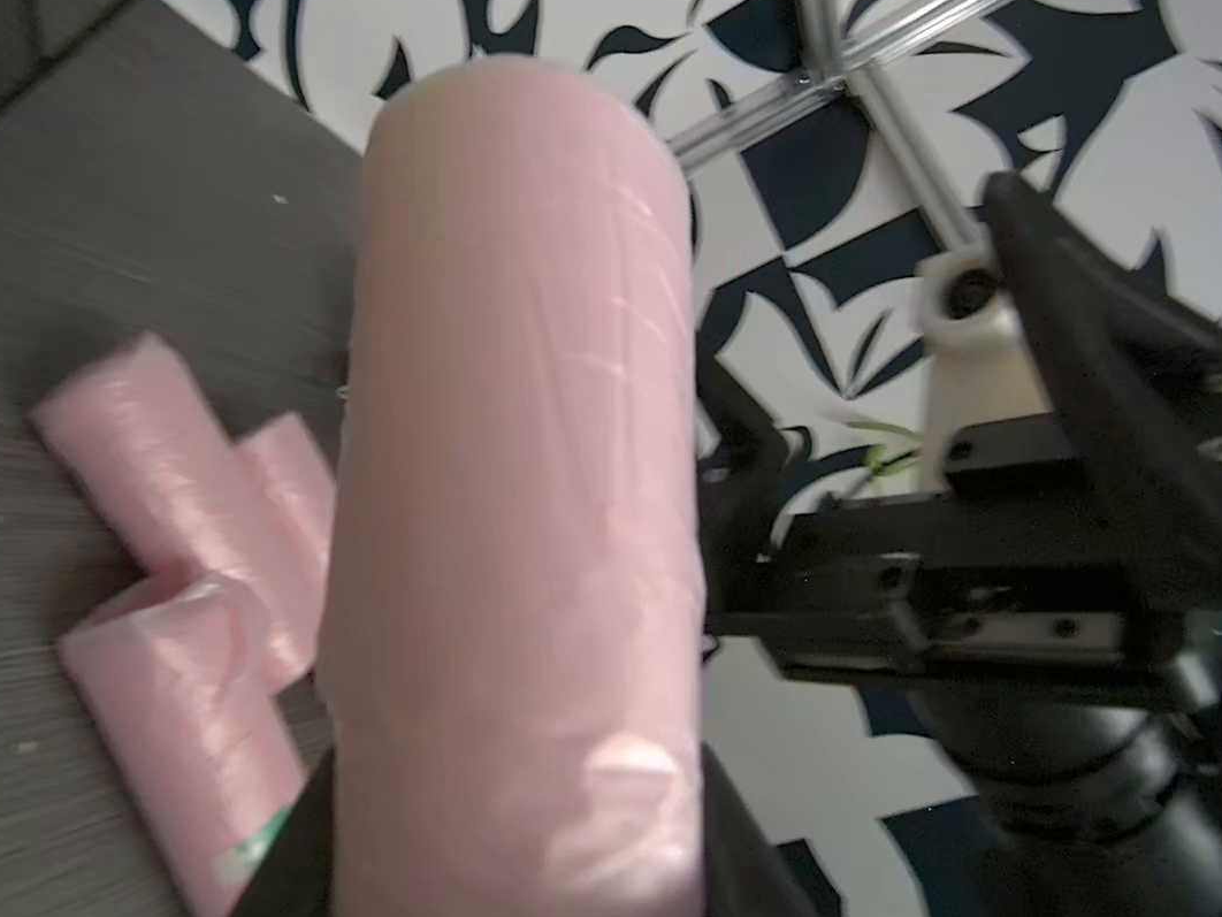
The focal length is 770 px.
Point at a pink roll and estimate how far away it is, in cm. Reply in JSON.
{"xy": [517, 577], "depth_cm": 7.1}
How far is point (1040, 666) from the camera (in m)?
0.17
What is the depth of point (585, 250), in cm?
8.5
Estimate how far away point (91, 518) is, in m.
0.30
